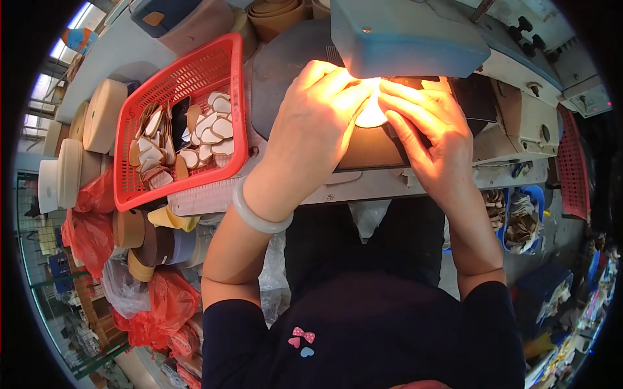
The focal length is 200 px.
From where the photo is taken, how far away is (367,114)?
194 mm

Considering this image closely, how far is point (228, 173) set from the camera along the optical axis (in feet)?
0.852

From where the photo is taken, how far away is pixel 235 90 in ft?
0.843

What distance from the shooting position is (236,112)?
0.850 feet

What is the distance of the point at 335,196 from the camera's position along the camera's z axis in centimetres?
38.5

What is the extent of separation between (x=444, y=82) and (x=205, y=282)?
17.10 inches

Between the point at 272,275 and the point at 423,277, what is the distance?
647 millimetres

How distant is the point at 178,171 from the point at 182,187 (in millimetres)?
168

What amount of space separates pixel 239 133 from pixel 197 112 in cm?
23.4

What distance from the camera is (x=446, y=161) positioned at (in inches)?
5.93

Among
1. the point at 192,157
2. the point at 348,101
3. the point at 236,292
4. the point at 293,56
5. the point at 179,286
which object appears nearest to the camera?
the point at 348,101

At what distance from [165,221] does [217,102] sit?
466 mm

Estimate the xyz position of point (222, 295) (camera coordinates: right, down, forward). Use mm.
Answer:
(-135, 128, 229)

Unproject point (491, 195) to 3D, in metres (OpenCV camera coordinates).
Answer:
(0.953, -0.040, 0.815)

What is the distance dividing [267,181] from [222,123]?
268 mm

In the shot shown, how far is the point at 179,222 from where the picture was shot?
548 millimetres

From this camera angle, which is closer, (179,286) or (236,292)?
(236,292)

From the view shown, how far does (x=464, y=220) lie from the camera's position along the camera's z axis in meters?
0.182

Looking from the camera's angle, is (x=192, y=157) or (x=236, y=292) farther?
(x=192, y=157)

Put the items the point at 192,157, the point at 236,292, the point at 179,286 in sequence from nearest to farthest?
1. the point at 236,292
2. the point at 192,157
3. the point at 179,286

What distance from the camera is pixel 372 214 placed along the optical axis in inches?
43.98

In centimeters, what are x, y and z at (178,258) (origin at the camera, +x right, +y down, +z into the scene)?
(-60.5, 23.9, 66.8)
